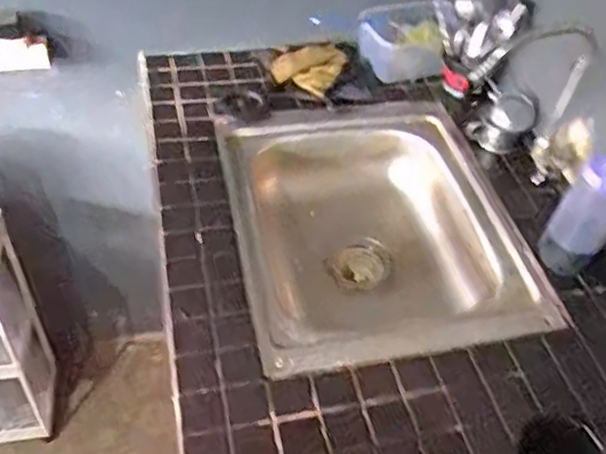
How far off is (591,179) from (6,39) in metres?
0.955

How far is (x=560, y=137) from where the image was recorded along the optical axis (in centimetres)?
99.9

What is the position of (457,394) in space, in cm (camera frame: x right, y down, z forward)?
(18.1, 19.7, 76.4)

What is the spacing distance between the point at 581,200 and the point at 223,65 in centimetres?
69.8

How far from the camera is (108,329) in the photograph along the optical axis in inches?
71.66

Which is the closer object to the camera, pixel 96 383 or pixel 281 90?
pixel 281 90

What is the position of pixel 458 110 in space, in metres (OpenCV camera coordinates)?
(0.275, -0.208, 1.152)

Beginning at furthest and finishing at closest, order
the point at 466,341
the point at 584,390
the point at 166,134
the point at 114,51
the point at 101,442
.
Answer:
the point at 101,442 → the point at 114,51 → the point at 166,134 → the point at 466,341 → the point at 584,390

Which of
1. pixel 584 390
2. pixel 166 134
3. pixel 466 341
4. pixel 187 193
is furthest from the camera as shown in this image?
pixel 166 134

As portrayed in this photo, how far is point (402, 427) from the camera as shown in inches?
28.64

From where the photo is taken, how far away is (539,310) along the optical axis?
849 mm

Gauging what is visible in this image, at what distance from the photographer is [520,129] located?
1062 millimetres

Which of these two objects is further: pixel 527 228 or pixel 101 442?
pixel 101 442

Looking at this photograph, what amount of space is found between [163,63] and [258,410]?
0.738 meters

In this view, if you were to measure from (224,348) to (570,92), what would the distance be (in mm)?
604

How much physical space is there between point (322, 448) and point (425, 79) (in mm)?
773

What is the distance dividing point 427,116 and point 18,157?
33.37 inches

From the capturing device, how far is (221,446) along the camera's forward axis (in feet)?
2.297

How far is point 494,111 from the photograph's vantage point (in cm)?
108.7

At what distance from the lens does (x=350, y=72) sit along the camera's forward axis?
1204 millimetres

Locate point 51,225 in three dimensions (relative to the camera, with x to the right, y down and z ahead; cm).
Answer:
(-58.2, -0.4, 154.7)

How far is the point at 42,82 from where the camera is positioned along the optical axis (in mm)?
1251
